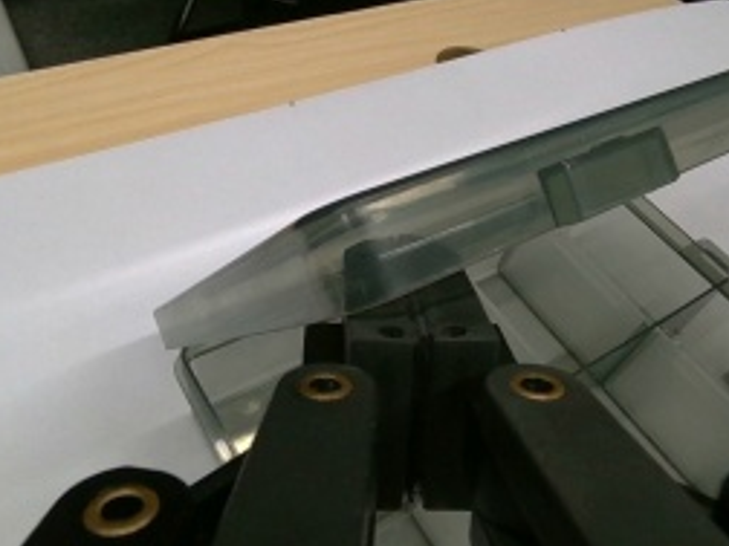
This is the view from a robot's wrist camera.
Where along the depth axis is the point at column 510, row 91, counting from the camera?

around 36.7 centimetres

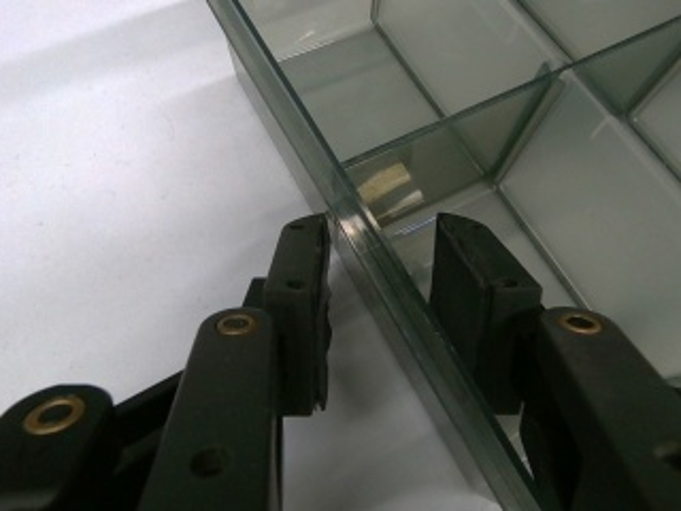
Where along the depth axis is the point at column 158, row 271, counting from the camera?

around 11.3 centimetres

